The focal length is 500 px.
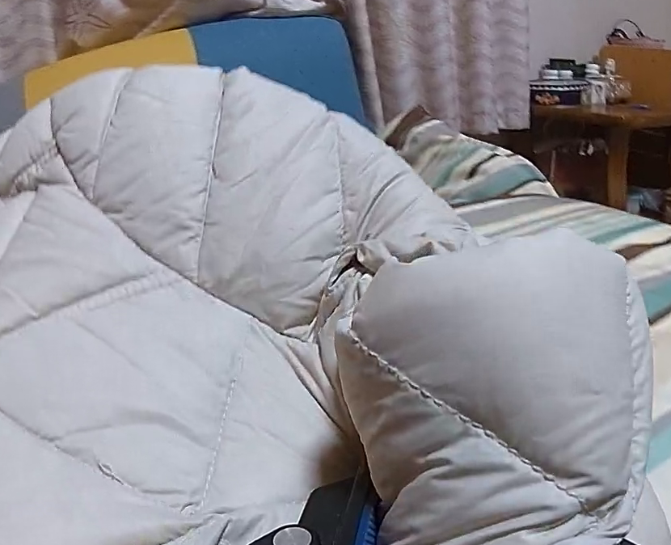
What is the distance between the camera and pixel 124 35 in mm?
1015

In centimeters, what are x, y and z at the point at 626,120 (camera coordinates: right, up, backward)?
(82.2, 47.6, -124.4)

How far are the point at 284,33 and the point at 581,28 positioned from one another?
4.597ft

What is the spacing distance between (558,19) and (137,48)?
1.588m

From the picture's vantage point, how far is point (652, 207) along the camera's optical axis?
4.969ft

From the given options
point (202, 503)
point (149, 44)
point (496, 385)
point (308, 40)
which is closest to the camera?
point (496, 385)

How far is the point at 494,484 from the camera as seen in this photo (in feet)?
0.240

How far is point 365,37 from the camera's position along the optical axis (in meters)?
1.183

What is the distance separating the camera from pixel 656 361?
0.256 m

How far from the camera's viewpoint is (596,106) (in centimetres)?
146.4

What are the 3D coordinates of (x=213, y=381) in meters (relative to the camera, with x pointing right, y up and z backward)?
(-0.051, -0.042, -0.196)

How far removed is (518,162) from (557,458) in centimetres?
85.8

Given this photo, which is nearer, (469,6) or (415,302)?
(415,302)

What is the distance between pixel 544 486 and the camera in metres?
0.070

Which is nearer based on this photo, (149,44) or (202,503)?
(202,503)

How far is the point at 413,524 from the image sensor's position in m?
0.079

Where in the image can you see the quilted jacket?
[144, 306]
